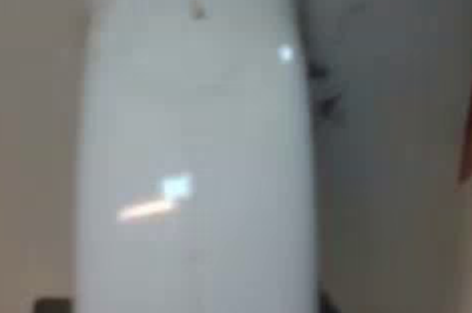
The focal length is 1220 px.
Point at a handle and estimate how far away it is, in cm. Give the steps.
Position in the image: (195, 165)
Edges: (77, 234), (314, 234)
Span in the image = 314 - 77 = 237 px
Actual span ≈ 1.7 cm
Distance from the camera = focal length × actual span / span in the image = 1220 × 1.7 / 237 = 8.8 cm
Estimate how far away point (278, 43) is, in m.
0.10
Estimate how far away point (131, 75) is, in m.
0.09
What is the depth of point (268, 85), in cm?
9.3
